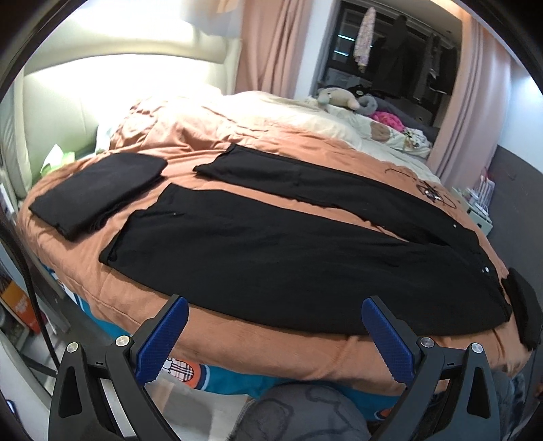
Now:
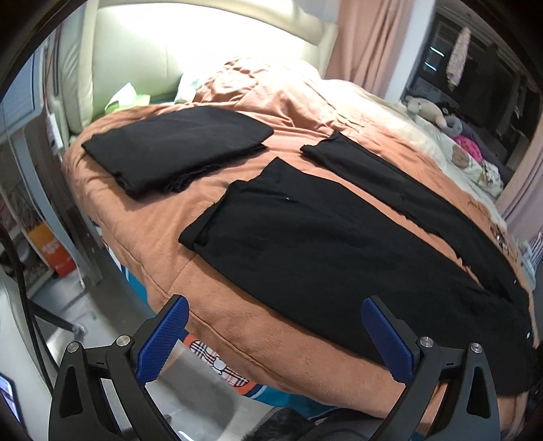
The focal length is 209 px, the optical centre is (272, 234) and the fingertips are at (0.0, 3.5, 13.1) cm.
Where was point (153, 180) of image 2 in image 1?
[81, 224]
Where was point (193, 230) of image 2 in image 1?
[106, 252]
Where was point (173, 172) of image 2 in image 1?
[93, 215]
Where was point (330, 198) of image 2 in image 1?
[213, 204]
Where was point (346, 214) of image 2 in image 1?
[226, 213]
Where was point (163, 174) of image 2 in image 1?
[86, 217]
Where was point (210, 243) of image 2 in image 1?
[118, 258]
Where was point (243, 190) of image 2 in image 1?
[141, 216]
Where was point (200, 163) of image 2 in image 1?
[111, 203]
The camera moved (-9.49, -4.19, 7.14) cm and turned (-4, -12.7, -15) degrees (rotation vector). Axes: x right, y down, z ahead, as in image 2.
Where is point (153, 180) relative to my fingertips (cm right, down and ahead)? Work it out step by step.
In image 1: (81, 224)
Lens distortion: too large to triangulate
Depth ≈ 21.2 cm
Right of the camera ≈ -14.0 cm
Down from the camera ≈ -6.3 cm
Offset = (right, down, depth) - fingertips = (-14.0, -6.3, 21.2) - (0.0, 3.5, 13.1) = (-14.0, -9.8, 8.1) cm
Between the fingers? no
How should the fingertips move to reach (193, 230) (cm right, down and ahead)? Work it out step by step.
In image 1: (106, 252)
Lens distortion: too large to triangulate
Depth ≈ 19.9 cm
Right of the camera ≈ -7.9 cm
Down from the camera ≈ -0.3 cm
Offset = (right, down, depth) - fingertips = (-7.9, -0.3, 19.9) - (0.0, 3.5, 13.1) = (-7.9, -3.8, 6.8) cm
Between the fingers? no
